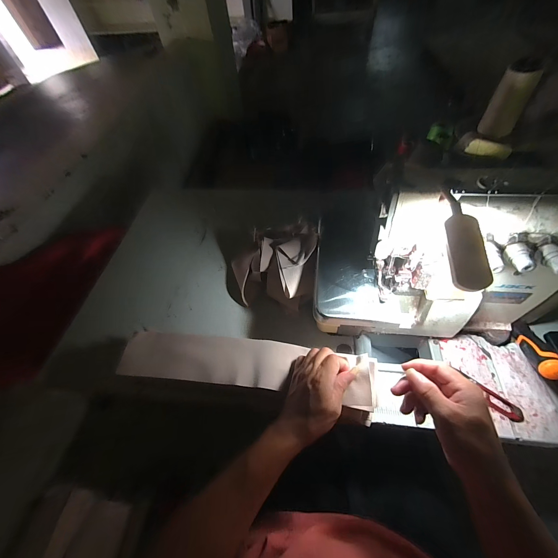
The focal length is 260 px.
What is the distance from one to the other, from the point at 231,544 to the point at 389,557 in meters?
0.194

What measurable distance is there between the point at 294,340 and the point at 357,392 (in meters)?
0.153

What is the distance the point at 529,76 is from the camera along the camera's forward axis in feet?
1.311

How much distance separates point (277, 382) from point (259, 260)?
22.3cm

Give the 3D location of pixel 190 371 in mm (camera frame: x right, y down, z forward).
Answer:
(-128, 133, 369)

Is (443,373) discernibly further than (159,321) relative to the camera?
No

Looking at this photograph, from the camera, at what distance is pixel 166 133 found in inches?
58.45

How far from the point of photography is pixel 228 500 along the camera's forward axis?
0.261 m

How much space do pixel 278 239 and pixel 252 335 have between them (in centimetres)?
18.6

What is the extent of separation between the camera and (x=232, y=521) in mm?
258

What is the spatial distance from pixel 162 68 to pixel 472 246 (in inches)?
92.24

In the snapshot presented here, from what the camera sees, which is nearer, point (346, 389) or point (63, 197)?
point (346, 389)

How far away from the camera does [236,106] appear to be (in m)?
2.092

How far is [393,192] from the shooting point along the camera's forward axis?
0.946 ft

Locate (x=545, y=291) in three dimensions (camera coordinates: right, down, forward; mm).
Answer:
(364, 17, 352)

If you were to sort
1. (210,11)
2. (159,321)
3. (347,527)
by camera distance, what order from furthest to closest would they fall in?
(210,11), (159,321), (347,527)

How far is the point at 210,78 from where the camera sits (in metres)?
1.879

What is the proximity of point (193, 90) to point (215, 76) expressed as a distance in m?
0.199

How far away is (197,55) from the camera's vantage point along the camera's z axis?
178.7 centimetres

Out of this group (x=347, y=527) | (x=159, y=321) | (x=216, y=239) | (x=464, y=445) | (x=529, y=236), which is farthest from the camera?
(x=216, y=239)

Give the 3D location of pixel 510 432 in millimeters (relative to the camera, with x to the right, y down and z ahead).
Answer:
(317, 211, 352)

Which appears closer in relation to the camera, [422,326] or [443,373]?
[443,373]

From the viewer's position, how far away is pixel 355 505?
42.4 cm
